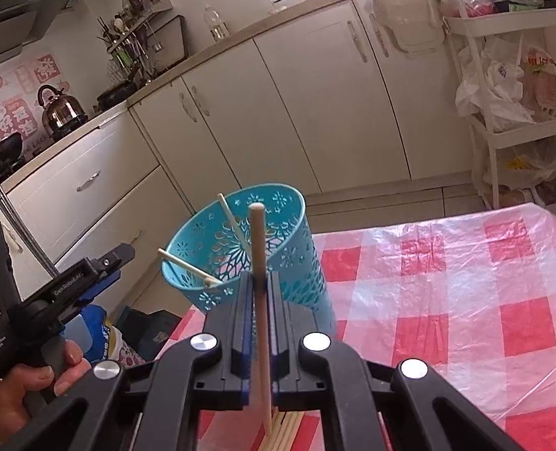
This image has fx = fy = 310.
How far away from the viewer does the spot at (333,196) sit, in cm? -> 131.4
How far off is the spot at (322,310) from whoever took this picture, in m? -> 0.268
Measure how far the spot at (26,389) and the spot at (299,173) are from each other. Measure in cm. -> 128.4
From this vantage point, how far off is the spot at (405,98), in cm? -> 89.3
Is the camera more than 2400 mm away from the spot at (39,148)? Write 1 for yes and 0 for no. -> 0
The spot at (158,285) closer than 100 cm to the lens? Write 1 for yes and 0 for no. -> 0
